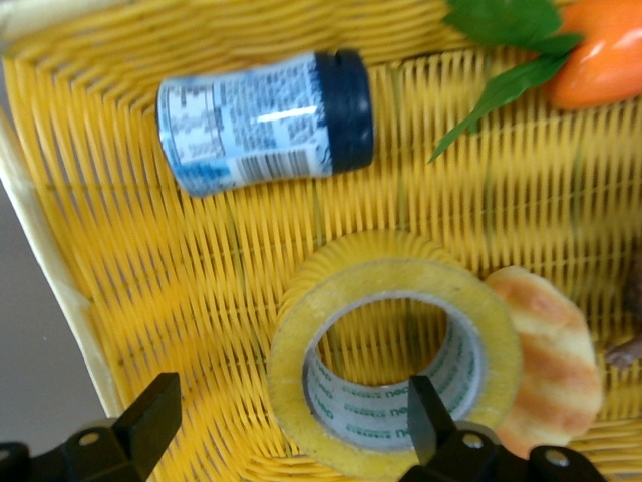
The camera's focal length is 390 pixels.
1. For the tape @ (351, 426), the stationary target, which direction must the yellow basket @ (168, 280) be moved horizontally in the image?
right
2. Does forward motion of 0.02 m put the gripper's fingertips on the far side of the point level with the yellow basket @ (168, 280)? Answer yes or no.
no
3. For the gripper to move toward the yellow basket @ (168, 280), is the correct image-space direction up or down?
up
